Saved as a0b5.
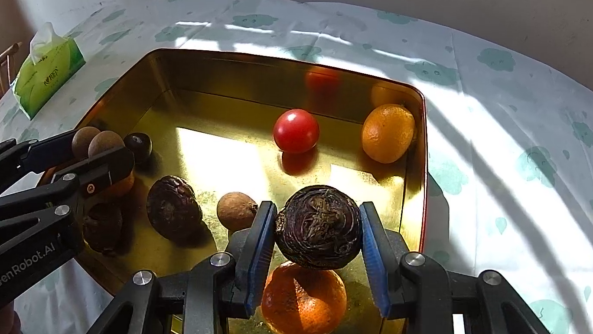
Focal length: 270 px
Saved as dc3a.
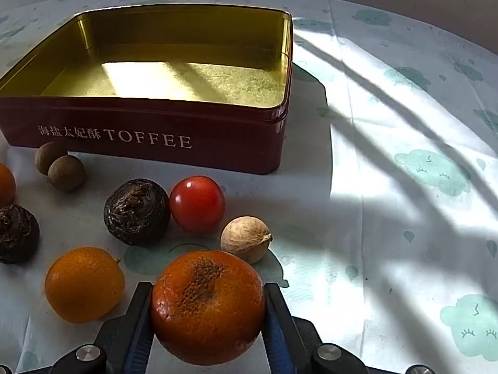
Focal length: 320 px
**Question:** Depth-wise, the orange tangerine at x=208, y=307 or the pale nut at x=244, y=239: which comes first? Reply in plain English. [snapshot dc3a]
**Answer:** Between the orange tangerine at x=208, y=307 and the pale nut at x=244, y=239, the one more in the foreground is the orange tangerine.

